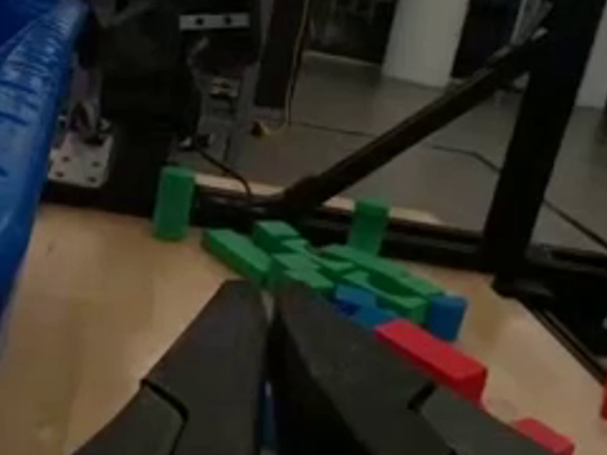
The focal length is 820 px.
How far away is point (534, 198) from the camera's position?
83.3 centimetres

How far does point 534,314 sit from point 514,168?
0.151m

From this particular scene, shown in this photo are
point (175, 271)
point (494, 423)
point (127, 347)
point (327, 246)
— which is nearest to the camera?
point (494, 423)

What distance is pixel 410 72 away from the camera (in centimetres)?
639.4

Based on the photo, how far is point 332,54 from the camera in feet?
20.433

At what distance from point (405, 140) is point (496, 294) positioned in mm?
165

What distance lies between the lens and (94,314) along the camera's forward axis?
55.7 centimetres

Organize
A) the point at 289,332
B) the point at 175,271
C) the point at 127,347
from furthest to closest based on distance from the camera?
the point at 175,271, the point at 127,347, the point at 289,332

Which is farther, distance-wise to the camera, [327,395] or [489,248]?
[489,248]

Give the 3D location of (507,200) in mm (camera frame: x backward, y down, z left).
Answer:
(-835, -27, -196)

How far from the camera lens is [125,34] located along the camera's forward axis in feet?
1.728

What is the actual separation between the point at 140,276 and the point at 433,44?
5.995 m

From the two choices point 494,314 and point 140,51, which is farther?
point 494,314

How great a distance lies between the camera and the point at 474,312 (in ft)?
2.401

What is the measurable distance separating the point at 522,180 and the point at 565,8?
166mm

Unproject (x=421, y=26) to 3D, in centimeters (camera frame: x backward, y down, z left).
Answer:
(-630.6, -153.5, -87.8)

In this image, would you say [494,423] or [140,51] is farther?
[140,51]

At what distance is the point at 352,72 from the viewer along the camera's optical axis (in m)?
6.278

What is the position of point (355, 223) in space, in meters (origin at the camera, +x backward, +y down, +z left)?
(-0.772, -0.004, -0.045)

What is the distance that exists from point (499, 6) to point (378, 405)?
6658 mm

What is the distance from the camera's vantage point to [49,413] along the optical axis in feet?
1.426

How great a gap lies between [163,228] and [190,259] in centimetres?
5.2

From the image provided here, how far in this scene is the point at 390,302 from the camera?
0.630 meters
